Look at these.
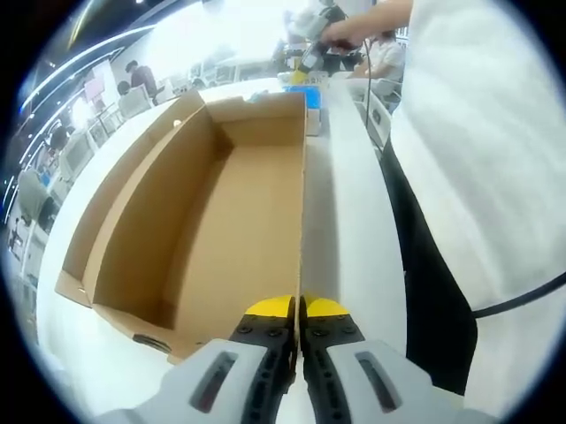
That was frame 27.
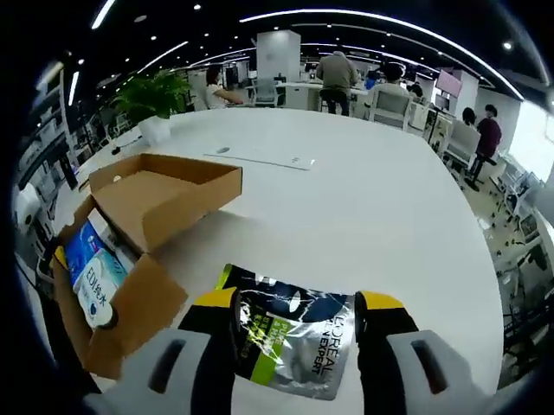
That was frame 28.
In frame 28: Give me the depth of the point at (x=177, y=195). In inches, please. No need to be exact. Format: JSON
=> {"value_in": 5}
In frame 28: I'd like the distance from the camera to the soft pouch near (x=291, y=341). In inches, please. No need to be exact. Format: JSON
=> {"value_in": 6}
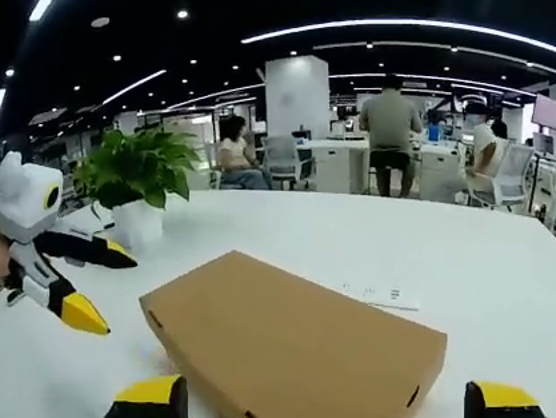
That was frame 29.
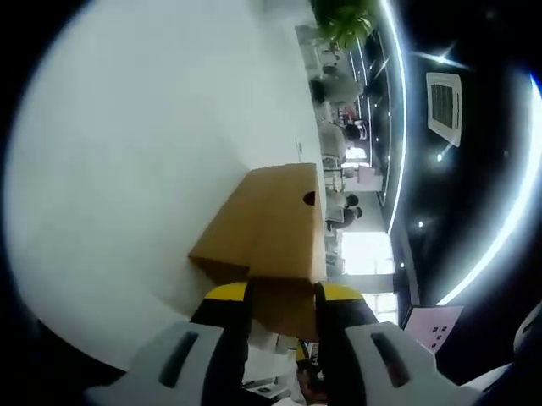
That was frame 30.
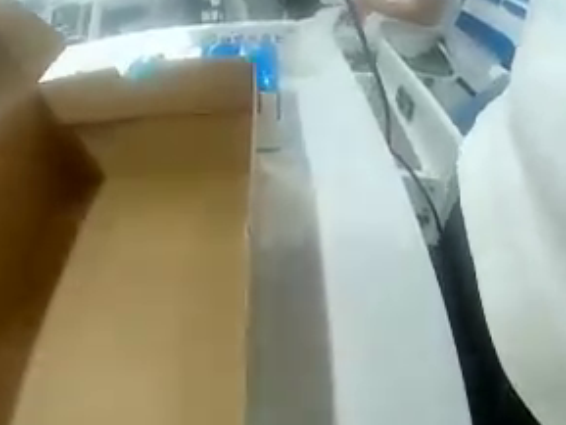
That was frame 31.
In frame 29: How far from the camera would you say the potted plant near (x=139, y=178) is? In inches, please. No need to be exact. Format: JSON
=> {"value_in": 25}
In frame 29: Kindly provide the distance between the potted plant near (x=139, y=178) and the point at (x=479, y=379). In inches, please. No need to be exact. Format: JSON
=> {"value_in": 30}
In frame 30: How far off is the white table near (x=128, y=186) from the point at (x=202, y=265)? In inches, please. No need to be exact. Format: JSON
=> {"value_in": 4}
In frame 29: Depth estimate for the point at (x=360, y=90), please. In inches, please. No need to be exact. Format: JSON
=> {"value_in": 232}
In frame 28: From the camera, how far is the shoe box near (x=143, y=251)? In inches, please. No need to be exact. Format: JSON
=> {"value_in": 5}
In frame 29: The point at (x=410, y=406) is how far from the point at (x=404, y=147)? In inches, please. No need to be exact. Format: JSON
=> {"value_in": 103}
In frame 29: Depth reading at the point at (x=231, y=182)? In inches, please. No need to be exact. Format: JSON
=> {"value_in": 122}
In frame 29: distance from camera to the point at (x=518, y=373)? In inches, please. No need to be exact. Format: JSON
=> {"value_in": 8}
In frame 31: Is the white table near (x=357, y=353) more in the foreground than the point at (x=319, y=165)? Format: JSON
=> {"value": true}
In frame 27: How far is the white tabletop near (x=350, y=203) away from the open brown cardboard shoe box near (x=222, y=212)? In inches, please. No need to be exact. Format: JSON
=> {"value_in": 6}
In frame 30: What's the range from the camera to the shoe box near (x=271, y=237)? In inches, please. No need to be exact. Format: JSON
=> {"value_in": 5}
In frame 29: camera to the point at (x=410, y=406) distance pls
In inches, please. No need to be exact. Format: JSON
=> {"value_in": 5}
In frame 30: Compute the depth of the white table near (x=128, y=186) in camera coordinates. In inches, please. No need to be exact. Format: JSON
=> {"value_in": 3}
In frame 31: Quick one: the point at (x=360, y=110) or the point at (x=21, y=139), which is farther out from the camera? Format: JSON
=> {"value": "point at (x=360, y=110)"}
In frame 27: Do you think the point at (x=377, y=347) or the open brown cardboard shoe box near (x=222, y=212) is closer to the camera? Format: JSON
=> {"value": "point at (x=377, y=347)"}
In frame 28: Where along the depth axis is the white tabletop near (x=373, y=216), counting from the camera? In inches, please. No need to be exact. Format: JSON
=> {"value_in": 11}
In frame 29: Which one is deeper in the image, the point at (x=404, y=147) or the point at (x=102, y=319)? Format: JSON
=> {"value": "point at (x=404, y=147)"}
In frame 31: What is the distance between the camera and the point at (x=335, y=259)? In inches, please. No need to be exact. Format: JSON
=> {"value_in": 9}
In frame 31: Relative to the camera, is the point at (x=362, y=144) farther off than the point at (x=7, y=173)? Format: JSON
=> {"value": true}
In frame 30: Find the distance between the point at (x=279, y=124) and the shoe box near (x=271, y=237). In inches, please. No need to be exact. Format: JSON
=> {"value_in": 12}
